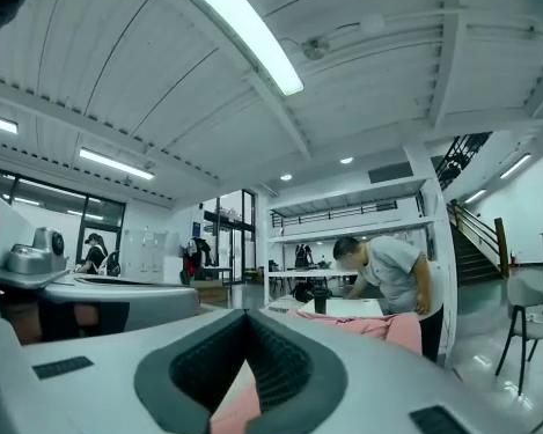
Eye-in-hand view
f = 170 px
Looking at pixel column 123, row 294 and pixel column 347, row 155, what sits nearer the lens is pixel column 123, row 294.
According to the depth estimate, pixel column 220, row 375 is 0.07 m from the camera.
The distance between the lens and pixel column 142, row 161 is 2.59 m.
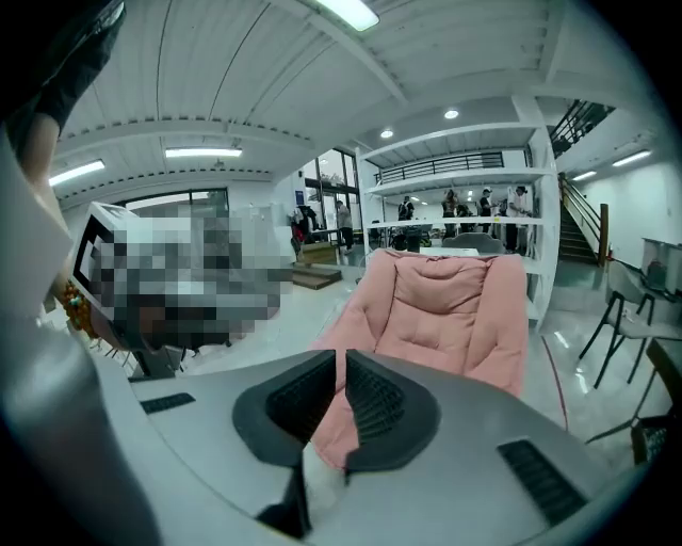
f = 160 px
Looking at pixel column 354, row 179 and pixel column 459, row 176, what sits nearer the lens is pixel column 459, row 176.
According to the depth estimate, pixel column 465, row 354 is 0.44 m from the camera.
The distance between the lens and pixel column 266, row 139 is 2.13 m.
